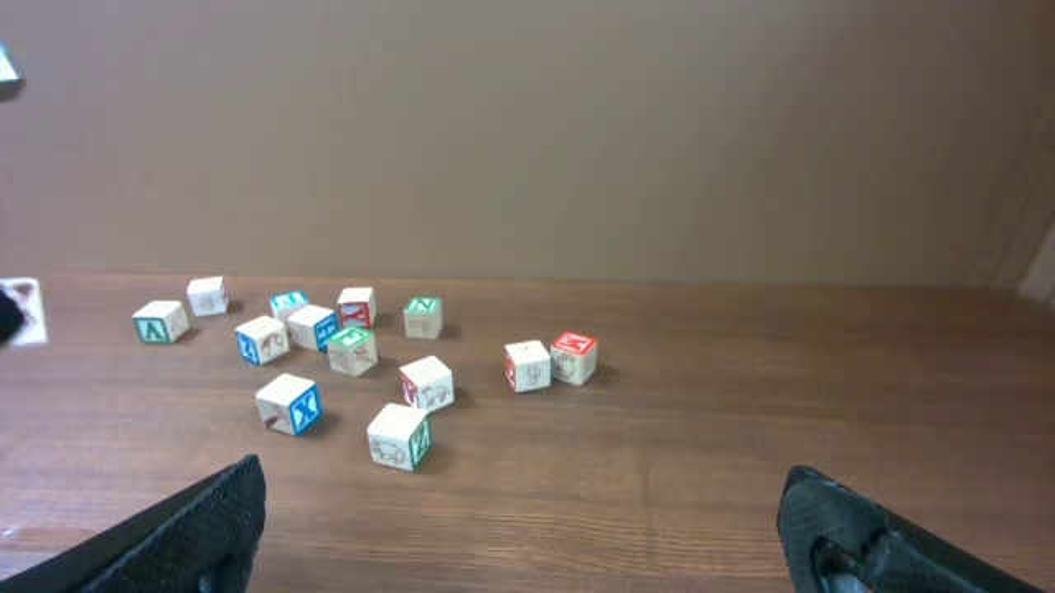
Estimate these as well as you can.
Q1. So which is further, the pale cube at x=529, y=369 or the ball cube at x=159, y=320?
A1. the ball cube

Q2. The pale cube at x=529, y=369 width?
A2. 0.034 metres

